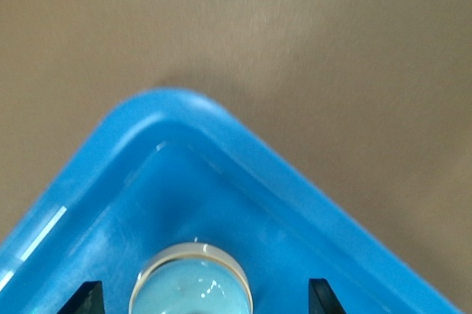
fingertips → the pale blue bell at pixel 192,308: 0.4 in
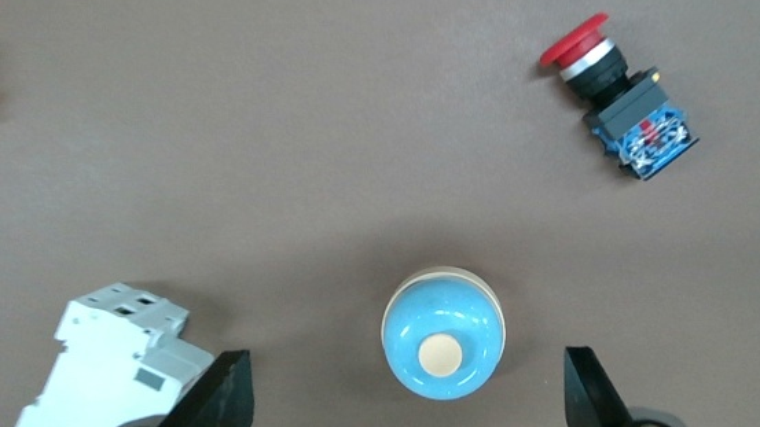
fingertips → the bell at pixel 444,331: 3.3 in
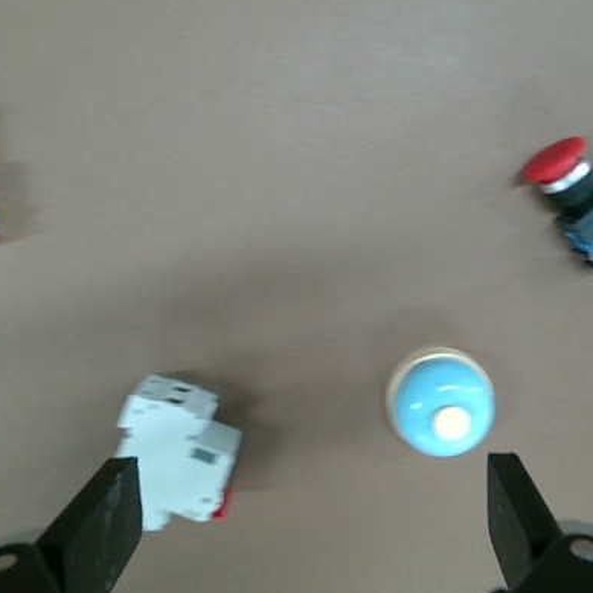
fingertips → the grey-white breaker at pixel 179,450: 7.7 in
